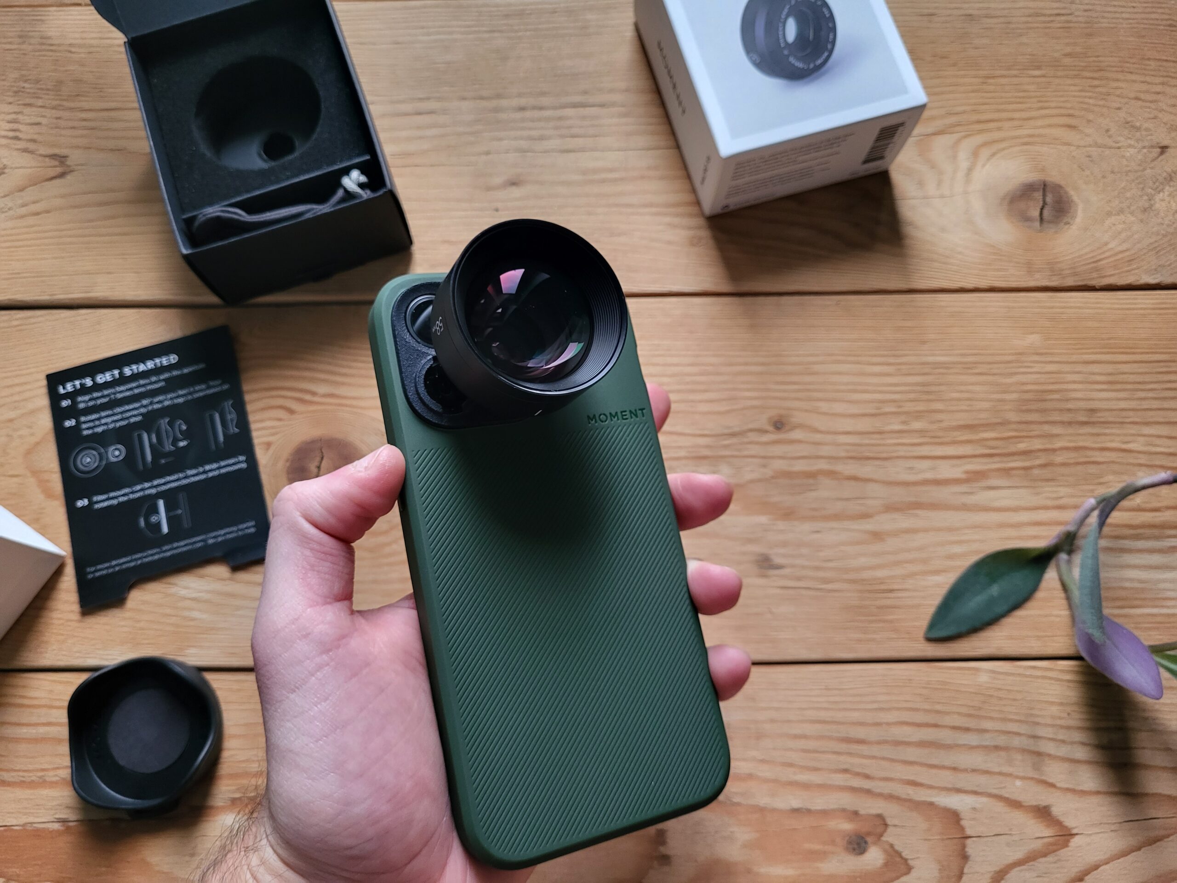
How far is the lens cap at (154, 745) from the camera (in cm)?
31.4
